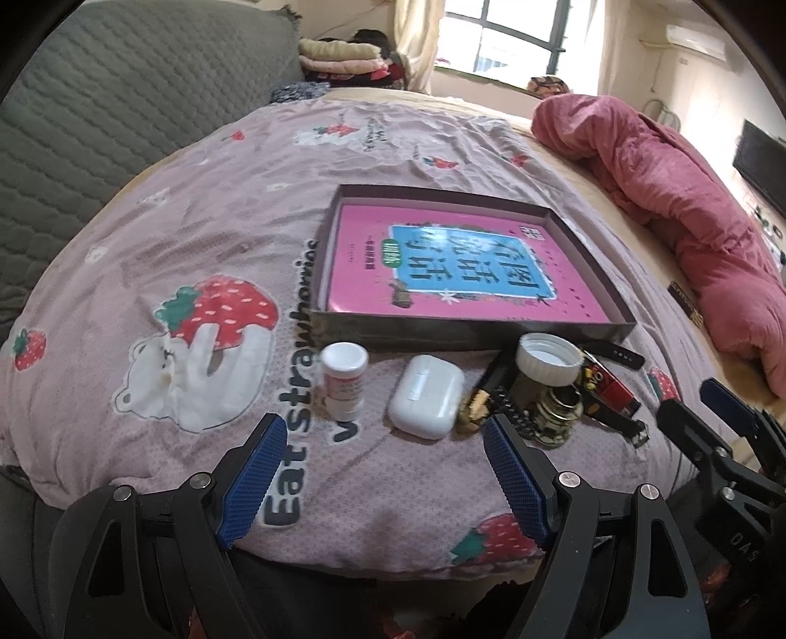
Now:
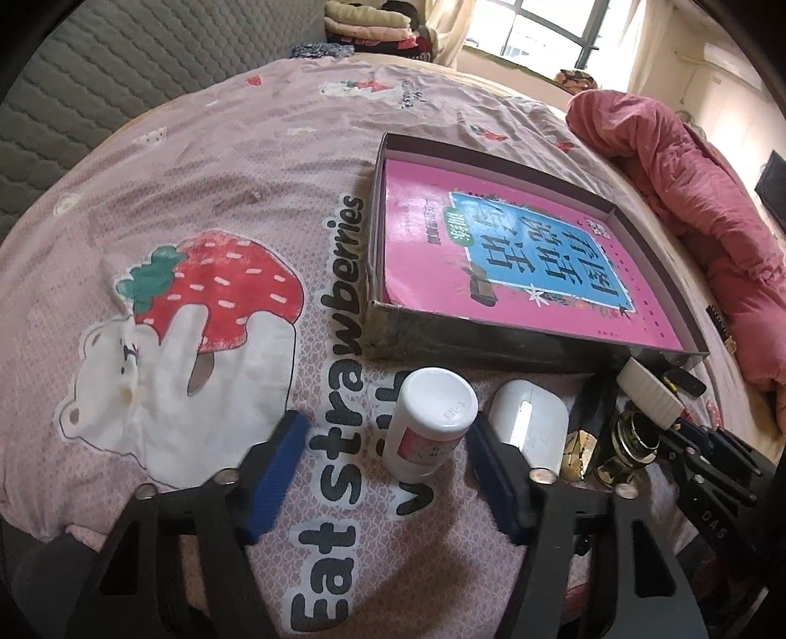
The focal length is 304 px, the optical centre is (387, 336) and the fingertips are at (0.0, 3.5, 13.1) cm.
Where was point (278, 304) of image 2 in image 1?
[262, 320]
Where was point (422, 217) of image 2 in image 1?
[363, 250]
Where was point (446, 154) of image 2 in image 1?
[391, 193]
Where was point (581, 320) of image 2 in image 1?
[490, 310]
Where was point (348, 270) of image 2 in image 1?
[308, 294]
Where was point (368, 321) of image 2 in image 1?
[313, 324]
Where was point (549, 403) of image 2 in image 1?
[445, 370]
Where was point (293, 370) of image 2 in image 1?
[270, 356]
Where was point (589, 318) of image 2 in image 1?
[499, 308]
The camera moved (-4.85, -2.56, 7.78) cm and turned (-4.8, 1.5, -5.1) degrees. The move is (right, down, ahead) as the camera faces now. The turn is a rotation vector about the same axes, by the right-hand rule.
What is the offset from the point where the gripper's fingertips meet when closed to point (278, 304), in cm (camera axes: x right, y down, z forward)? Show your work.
Match in image 1: (262, 320)
Lens distortion: too large to triangulate
Depth by eye ≈ 14.6 cm
Right of the camera ≈ -5.5 cm
Down from the camera ≈ -1.6 cm
Offset = (right, down, depth) - fingertips = (-5.5, -1.6, 14.6) - (0.0, 3.5, 13.1) = (-5.5, -5.1, 1.5) cm
Between the fingers? no
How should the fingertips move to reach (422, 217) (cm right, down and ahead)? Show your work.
Match in image 1: (363, 250)
Lens distortion: small
Without the rotation = (363, 250) rotated by (4.8, -1.5, 5.1) degrees = (363, 219)
Disparity in x = 363 - 422 = -59 px
Pixels from centre = 363 - 387 = -24 px
Depth = (focal length · move right - pixels from centre · move ahead) / disparity = (304 · (-4.85) - (-24) · 7.78) / (-59) = (-1474.4 - (-186.72)) / (-59) = -1287.68 / (-59) = 21.8 cm
Right of the camera ≈ 2.6 cm
Down from the camera ≈ -9.1 cm
Offset = (right, down, depth) - fingertips = (2.6, -9.1, 21.8) - (0.0, 3.5, 13.1) = (2.6, -12.6, 8.7) cm
Between the fingers? no
